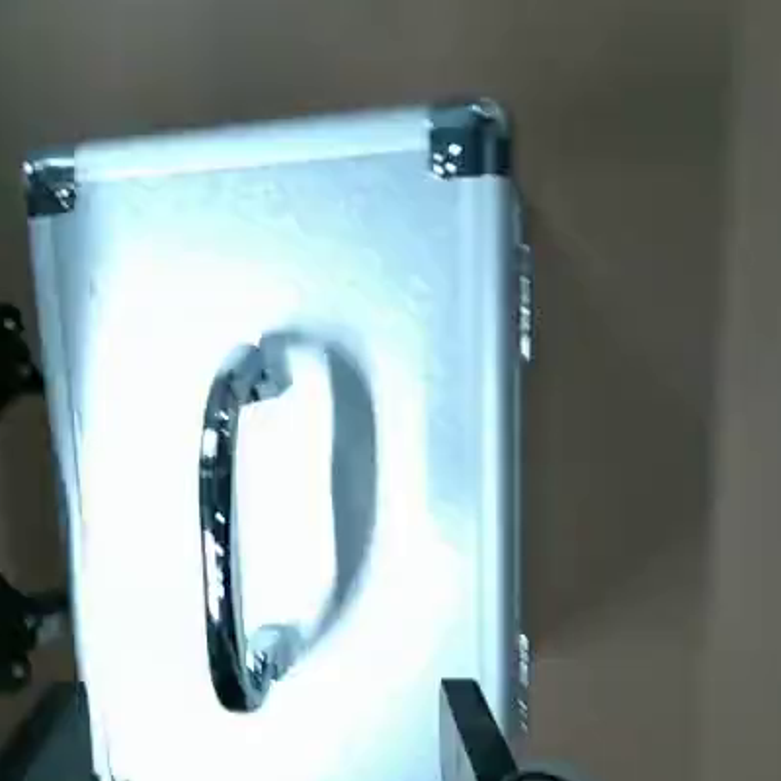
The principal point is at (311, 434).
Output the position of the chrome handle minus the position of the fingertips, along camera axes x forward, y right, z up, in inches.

(2.3, -0.4, -0.4)

